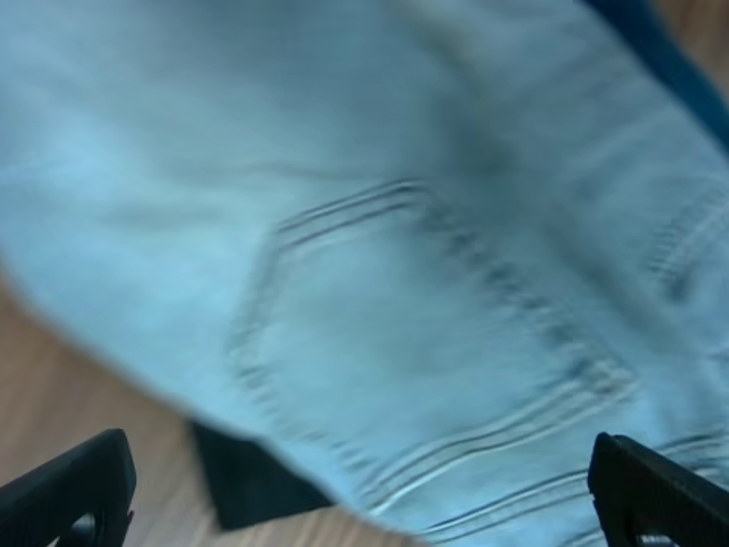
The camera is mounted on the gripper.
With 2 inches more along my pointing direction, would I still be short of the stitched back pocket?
Yes
